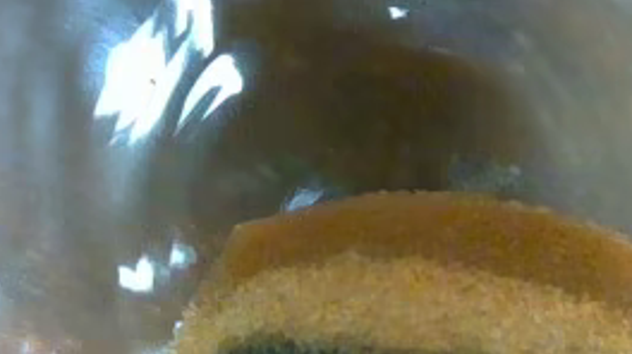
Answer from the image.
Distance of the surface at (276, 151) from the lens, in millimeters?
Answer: ~128 millimeters
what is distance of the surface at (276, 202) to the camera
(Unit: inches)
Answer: ~5.1 inches
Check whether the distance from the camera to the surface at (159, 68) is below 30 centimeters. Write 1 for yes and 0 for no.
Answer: 1
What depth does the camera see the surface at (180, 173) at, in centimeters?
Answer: ~12.9 centimeters
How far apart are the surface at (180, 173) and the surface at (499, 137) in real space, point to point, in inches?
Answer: ~2.0 inches
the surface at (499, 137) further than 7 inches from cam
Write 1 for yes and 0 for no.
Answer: 0
